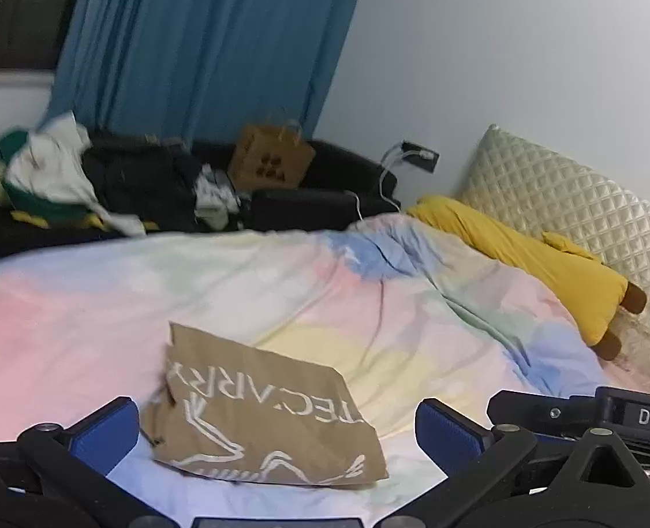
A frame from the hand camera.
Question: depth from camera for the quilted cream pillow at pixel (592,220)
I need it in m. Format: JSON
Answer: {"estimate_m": 1.30}

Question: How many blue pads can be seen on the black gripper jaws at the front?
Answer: There are two blue pads.

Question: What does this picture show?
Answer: A brown bag with white lettering lies on a pastel-coloured bedspread in a bedroom, with a yellow plush by the headboard, a pile of clothes and a blue curtain behind, and black gripper parts in the foreground.

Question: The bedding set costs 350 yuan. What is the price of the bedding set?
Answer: The bedding set costs 350 yuan.

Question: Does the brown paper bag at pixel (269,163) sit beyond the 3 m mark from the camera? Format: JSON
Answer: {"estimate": false}

